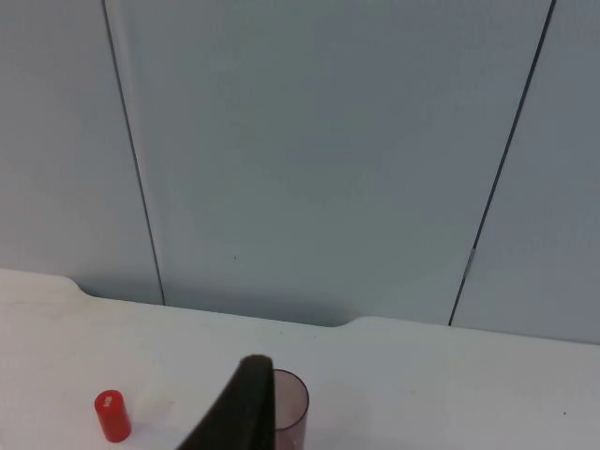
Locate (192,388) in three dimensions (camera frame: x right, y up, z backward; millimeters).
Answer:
(-130, -181, -702)

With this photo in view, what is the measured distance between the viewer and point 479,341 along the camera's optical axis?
0.768m

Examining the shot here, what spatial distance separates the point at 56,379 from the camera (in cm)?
71.0

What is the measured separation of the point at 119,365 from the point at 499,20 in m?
0.578

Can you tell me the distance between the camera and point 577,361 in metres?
0.747

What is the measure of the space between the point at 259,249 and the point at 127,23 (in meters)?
0.311

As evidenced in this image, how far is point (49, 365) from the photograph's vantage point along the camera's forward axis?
72.6 cm

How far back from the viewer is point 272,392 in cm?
10.5

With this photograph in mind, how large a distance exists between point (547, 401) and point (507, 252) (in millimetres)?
191

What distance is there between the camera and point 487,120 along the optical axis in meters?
0.569

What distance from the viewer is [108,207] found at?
2.417 ft

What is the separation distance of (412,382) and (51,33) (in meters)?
0.568

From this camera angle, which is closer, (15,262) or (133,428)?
(133,428)

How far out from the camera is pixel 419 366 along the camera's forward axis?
28.96 inches

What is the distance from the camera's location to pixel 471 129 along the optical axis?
1.899ft

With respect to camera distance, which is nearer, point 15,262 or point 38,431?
point 38,431

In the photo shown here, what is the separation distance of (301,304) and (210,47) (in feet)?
1.245

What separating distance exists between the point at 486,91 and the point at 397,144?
0.101m

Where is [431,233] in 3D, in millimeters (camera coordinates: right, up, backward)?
(158, 9, -680)

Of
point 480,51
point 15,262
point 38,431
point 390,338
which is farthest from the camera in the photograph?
point 15,262

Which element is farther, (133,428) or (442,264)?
(442,264)

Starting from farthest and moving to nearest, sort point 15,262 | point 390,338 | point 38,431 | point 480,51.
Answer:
point 15,262 → point 390,338 → point 38,431 → point 480,51

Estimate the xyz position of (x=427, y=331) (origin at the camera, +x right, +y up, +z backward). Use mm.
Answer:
(176, -123, -781)
